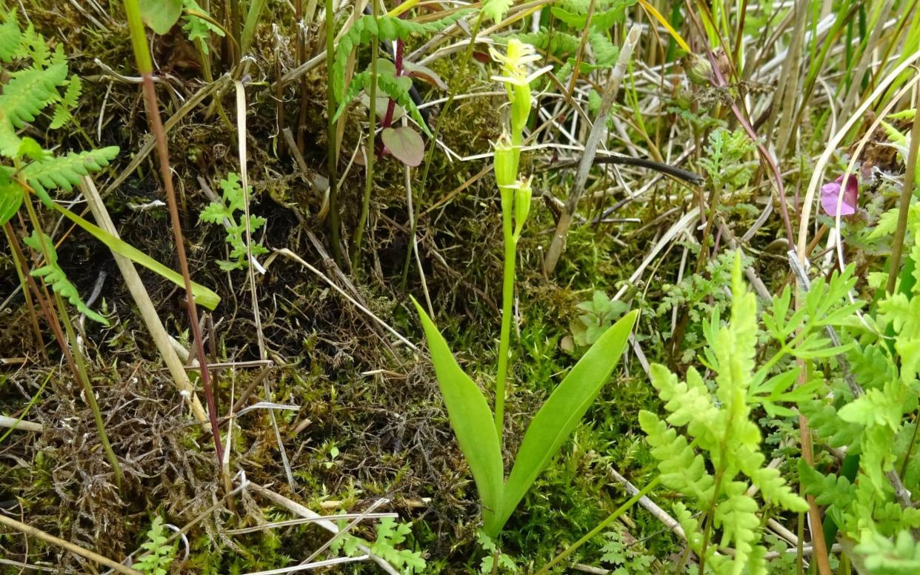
The longest visible dimension of the fen orchid plant is 13.2 cm.
When the fern leaflet located at (59, 276) and the pale dry straw stem located at (144, 304) are compared by camera distance, the farther is the pale dry straw stem.
To grasp the fen orchid plant, the gripper must open about 5.2 cm.
Physically, the fern leaflet located at (59, 276) is about 2.9 cm in length.
The distance of the fen orchid plant located at (464, 389) from the pale dry straw stem located at (144, 304) is about 10.1 cm.
